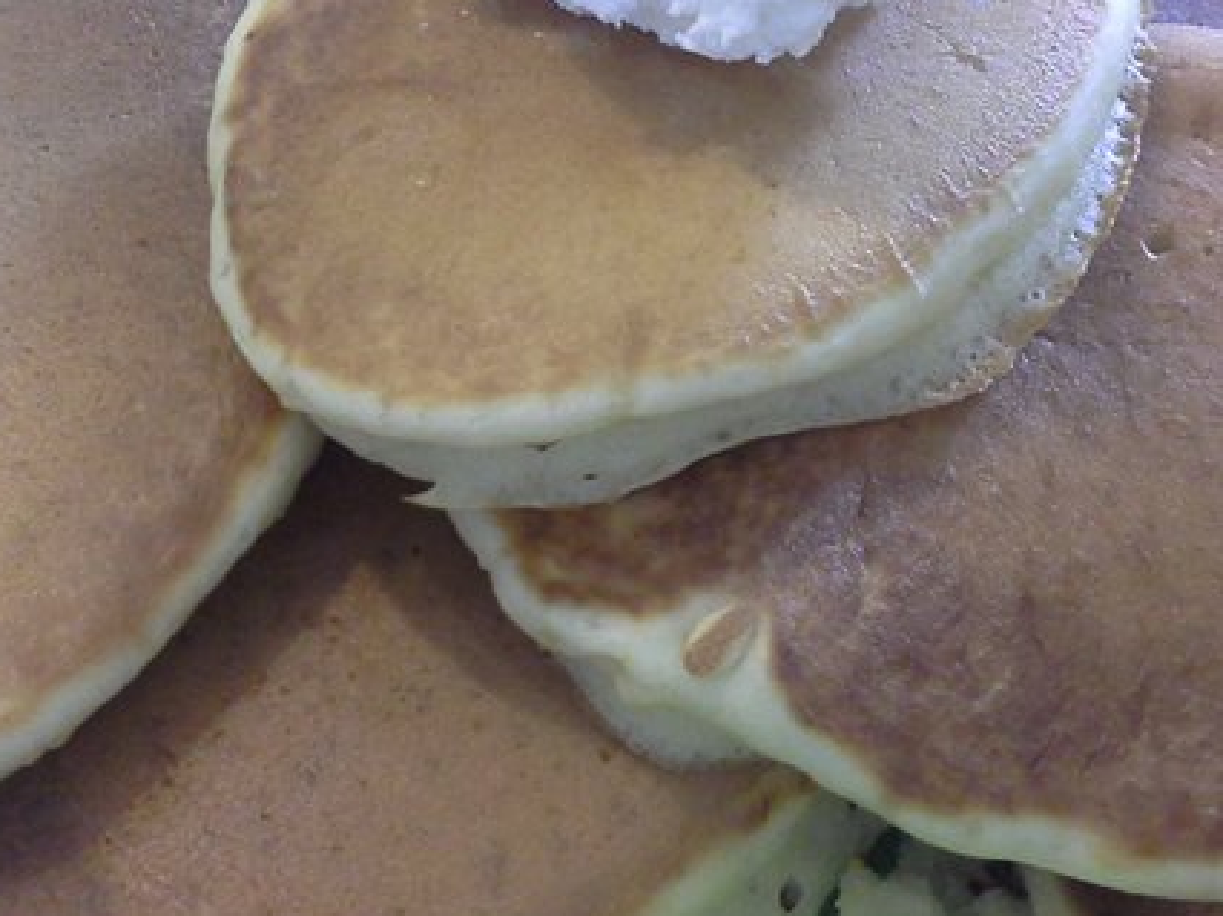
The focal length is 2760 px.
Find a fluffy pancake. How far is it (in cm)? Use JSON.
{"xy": [670, 182], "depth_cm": 24.9}
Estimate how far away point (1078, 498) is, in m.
0.254
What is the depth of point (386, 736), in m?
0.257
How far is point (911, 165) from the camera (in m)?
0.251
